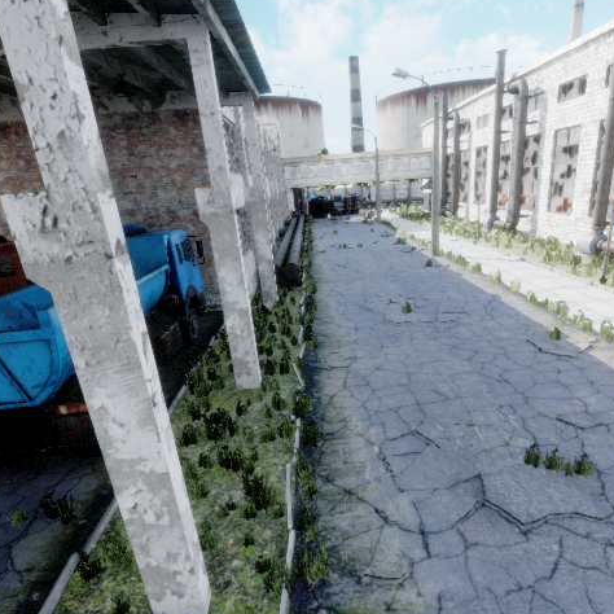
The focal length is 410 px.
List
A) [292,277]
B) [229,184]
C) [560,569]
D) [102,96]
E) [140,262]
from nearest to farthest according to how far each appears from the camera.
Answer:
[560,569], [229,184], [140,262], [102,96], [292,277]

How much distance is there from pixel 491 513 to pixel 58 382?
7.19m

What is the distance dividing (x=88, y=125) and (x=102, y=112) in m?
14.0

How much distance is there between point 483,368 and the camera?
1030cm

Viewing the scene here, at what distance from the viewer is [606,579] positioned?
4571mm

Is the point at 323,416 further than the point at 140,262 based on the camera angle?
No

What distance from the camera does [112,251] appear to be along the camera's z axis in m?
3.68

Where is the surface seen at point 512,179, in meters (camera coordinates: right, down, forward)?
(16.39, -10.05, 32.49)

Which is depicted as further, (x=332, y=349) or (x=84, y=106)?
(x=332, y=349)

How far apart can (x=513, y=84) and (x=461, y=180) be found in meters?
16.5

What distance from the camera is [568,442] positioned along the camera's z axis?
7.11m

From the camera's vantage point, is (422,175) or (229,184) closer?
(229,184)

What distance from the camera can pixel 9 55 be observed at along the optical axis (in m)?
3.30

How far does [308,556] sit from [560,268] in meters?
19.6

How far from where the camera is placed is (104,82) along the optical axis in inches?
549

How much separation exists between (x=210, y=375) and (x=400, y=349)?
215 inches

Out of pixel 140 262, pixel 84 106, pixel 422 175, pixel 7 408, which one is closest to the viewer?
pixel 84 106

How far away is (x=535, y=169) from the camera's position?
1935 inches

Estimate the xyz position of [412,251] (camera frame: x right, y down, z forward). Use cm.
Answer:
(719, -363, 2773)

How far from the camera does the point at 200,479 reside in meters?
6.77

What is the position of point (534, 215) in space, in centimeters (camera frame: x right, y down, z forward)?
(1661, -659, 2947)

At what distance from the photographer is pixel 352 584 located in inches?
196

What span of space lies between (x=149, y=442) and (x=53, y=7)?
362 cm
